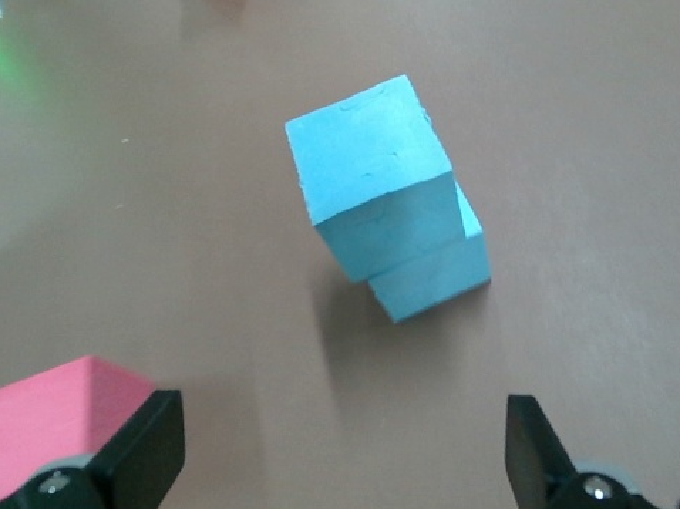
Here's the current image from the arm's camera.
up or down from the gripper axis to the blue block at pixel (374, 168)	up
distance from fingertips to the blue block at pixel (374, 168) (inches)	4
